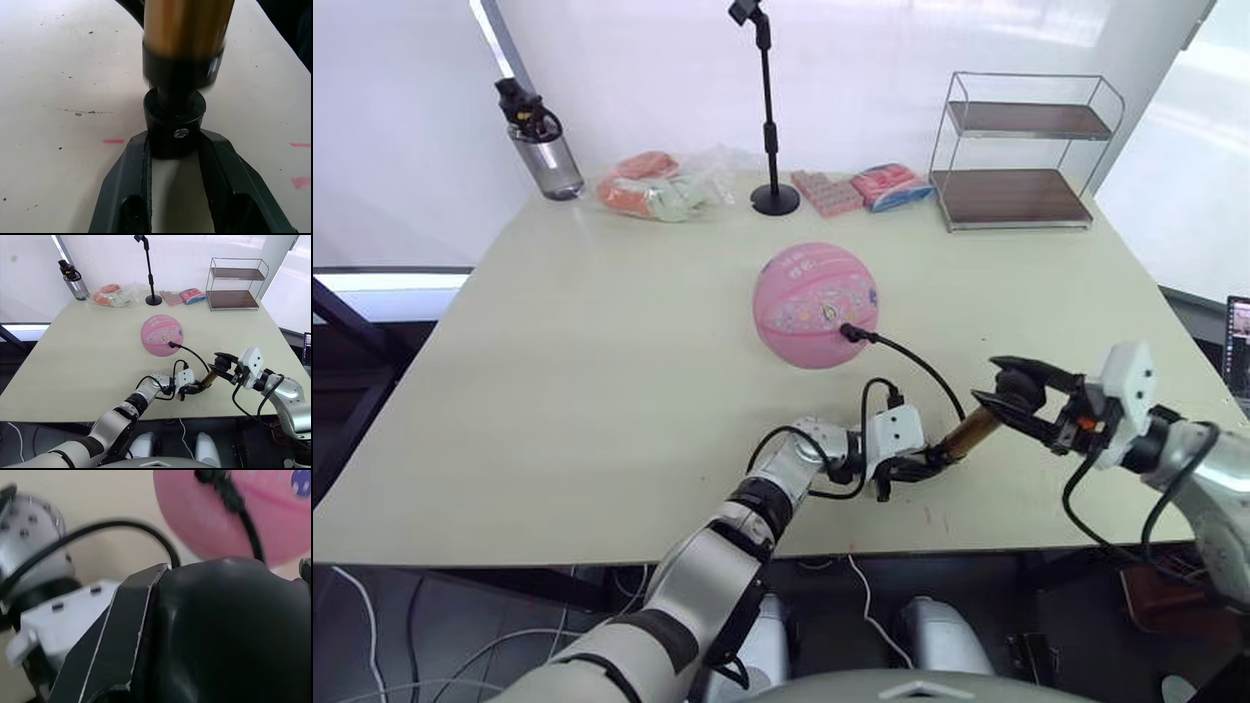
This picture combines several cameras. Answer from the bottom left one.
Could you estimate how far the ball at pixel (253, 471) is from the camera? 25.0 cm
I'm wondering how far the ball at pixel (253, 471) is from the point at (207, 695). 22.0 cm
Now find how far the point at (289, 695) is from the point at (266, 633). 1.1 cm
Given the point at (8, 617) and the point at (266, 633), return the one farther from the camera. the point at (8, 617)
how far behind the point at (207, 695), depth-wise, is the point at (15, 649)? 14.6 cm
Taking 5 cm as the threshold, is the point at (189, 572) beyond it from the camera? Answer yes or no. yes
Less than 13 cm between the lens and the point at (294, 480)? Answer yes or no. no
